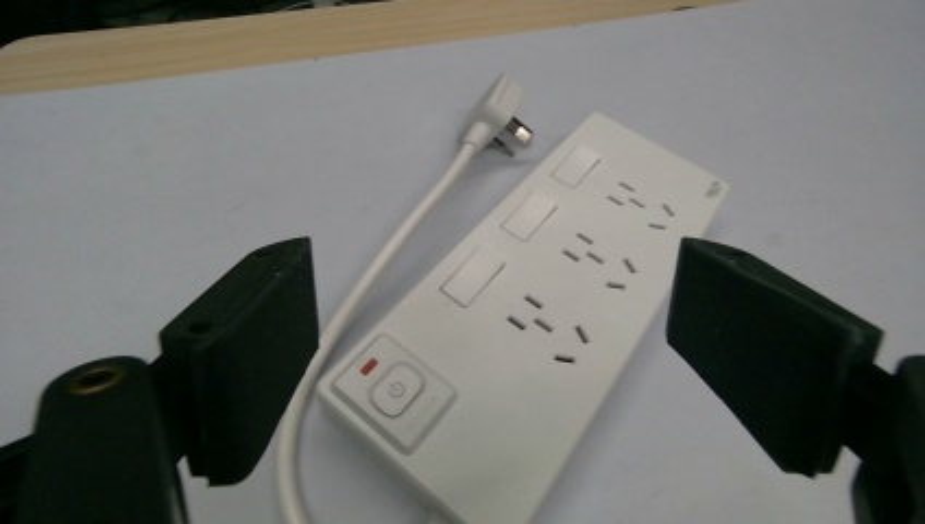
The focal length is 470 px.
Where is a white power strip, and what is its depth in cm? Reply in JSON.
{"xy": [470, 387], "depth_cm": 17.2}
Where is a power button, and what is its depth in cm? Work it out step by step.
Location: (400, 387)
Edges: (377, 408), (416, 370)
Size in pixels = √((416 − 377)² + (408 − 370)²) = 54 px
Physical size ≈ 1.9 cm
Depth = focal length × physical size ÷ size in pixels = 470 × 1.9 ÷ 54 = 16.5 cm
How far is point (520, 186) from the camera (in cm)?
23.1
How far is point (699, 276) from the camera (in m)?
0.093
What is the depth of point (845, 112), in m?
0.333
